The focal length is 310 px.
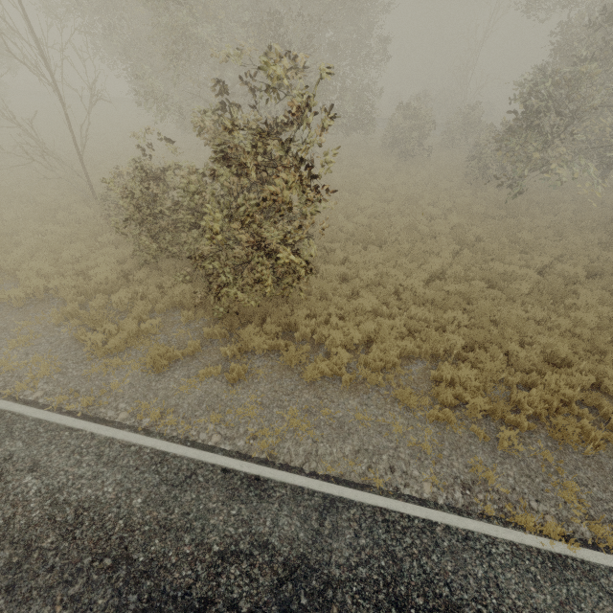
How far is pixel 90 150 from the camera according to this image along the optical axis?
774 inches

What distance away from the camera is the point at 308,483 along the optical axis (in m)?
5.27

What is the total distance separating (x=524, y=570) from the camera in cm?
448

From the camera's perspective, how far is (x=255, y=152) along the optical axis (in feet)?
16.5

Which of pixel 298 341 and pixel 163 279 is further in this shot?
pixel 163 279

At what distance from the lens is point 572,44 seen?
1500cm

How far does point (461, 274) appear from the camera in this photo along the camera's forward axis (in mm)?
10328

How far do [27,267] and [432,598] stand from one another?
1241 centimetres

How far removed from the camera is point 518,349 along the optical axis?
7.70 metres

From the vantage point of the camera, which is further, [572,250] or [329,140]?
[329,140]

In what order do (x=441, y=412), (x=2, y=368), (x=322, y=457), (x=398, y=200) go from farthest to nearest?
(x=398, y=200) > (x=2, y=368) > (x=441, y=412) > (x=322, y=457)

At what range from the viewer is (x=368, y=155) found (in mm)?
21328

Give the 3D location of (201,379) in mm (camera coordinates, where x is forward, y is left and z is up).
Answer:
(6906, 2363, -1651)

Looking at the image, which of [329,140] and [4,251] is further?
[329,140]

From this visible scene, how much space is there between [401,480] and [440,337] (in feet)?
11.8

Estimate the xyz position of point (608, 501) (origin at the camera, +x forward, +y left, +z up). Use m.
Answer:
(5.43, -5.35, -3.45)

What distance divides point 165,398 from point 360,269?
278 inches

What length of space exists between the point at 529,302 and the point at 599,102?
9179 millimetres

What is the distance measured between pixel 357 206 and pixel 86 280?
11526 millimetres

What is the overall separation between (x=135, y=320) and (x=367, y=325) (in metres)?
6.01

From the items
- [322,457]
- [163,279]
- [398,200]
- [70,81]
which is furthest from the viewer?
[70,81]

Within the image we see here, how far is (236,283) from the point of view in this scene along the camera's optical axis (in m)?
6.88
